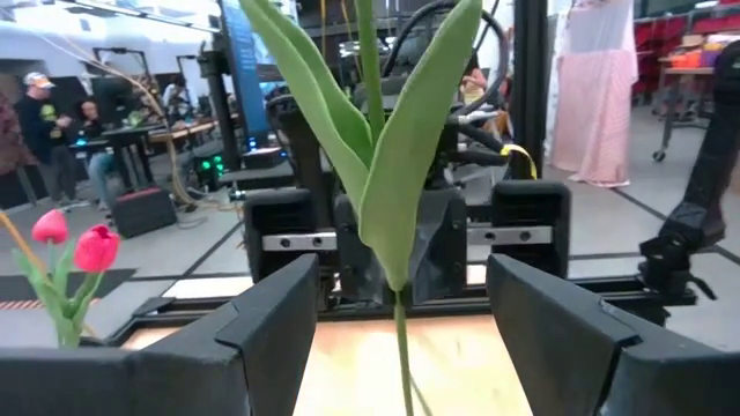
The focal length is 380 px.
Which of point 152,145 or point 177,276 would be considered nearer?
point 177,276

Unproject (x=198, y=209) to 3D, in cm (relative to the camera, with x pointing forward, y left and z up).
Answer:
(433.6, 203.0, 2.1)

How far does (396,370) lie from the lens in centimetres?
56.1

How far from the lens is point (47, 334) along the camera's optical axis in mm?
2272

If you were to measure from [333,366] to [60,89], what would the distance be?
5.132 meters

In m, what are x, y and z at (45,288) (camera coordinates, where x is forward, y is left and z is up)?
(0.386, 0.341, -0.080)

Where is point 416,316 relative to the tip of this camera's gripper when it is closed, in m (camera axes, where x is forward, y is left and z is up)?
(0.570, -0.069, -0.171)

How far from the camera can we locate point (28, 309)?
8.457 feet

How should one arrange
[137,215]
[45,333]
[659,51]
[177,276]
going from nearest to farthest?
[45,333]
[177,276]
[137,215]
[659,51]

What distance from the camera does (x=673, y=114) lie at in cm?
432.0

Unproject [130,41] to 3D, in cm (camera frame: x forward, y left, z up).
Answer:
(491.6, 322.4, 226.4)

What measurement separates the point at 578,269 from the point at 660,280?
198.2cm

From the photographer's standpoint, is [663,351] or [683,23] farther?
[683,23]

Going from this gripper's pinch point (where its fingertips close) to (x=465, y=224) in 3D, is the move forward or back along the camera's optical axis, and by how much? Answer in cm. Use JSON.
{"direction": "forward", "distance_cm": 9.8}

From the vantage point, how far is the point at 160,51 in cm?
506.4

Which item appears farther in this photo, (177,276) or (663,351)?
(177,276)

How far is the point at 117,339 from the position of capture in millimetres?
670

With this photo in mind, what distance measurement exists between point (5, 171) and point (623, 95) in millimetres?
7102

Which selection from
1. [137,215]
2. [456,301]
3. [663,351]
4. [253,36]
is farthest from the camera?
[137,215]

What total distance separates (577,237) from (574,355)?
122.18 inches

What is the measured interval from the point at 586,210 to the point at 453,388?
3.227 m

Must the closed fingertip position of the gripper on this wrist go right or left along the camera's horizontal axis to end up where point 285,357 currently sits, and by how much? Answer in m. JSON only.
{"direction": "left", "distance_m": 0.028}

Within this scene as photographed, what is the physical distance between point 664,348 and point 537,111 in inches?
21.69

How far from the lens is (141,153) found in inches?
161.63

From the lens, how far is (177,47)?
5.146 metres

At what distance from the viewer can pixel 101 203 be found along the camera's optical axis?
4303mm

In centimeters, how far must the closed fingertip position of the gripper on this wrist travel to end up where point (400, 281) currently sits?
4.1
